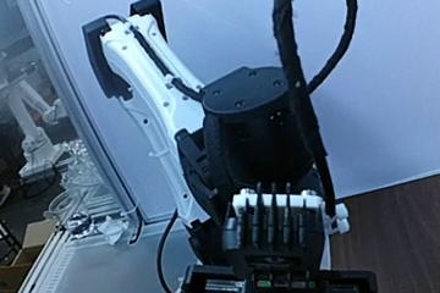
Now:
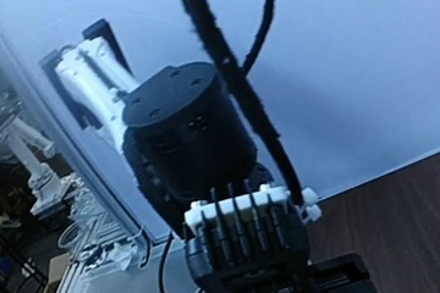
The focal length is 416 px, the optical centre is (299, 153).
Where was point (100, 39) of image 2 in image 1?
[150, 17]
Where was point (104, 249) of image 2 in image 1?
[93, 221]
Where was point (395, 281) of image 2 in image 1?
[384, 288]
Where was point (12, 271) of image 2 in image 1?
out of view
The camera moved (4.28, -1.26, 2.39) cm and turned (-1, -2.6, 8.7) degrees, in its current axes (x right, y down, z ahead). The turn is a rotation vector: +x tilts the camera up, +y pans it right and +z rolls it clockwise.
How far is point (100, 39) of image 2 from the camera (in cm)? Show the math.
Match in image 1: (150, 17)
Lens distortion: too large to triangulate
Depth by eye ≈ 38.8 cm
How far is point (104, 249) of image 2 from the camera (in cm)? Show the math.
Match in image 1: (93, 221)
Lens distortion: too large to triangulate
Depth by eye ≈ 86.7 cm
